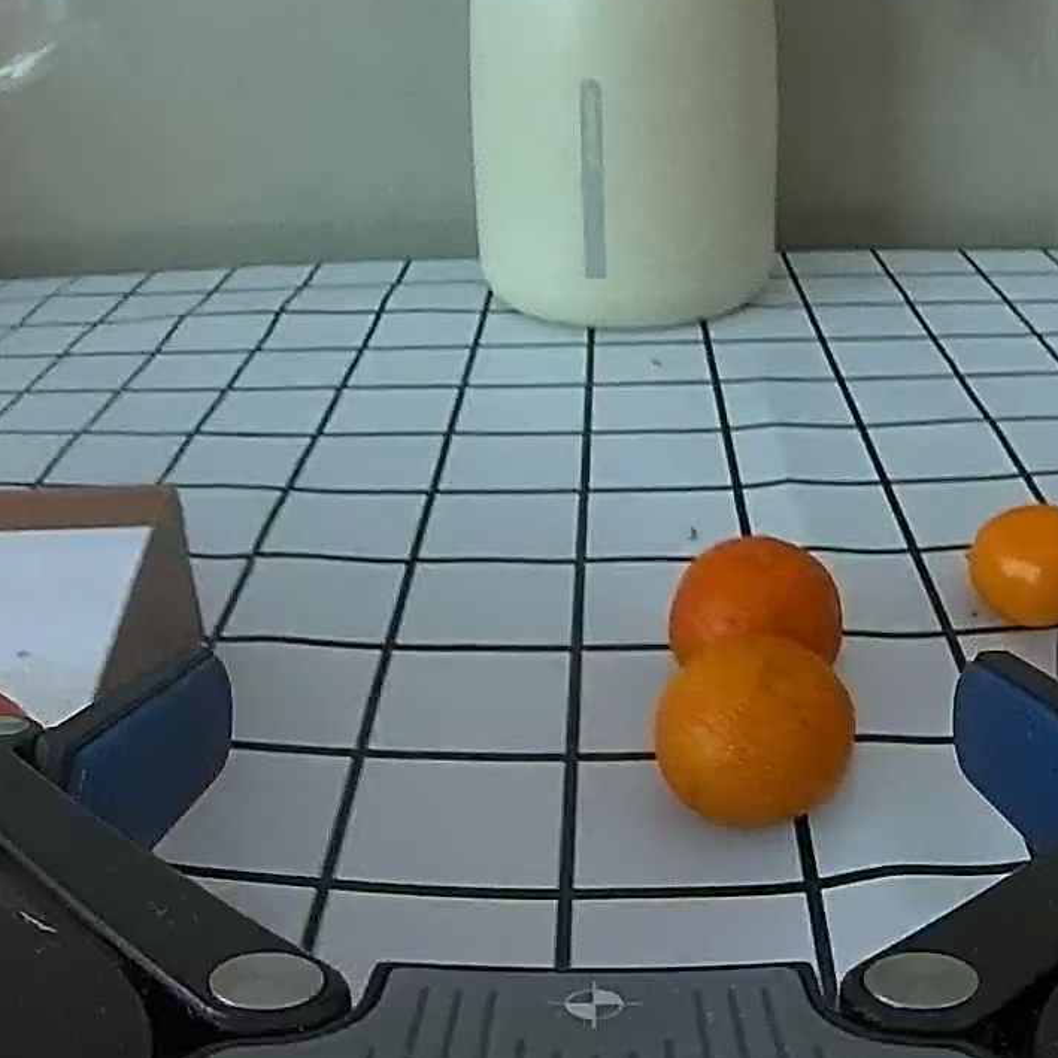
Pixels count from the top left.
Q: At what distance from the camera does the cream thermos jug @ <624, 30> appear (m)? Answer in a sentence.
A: The cream thermos jug @ <624, 30> sits 0.412 m from the camera.
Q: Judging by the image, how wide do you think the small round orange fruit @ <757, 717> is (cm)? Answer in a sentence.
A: A grasp on the small round orange fruit @ <757, 717> requires a jaw opening of about 3.9 cm.
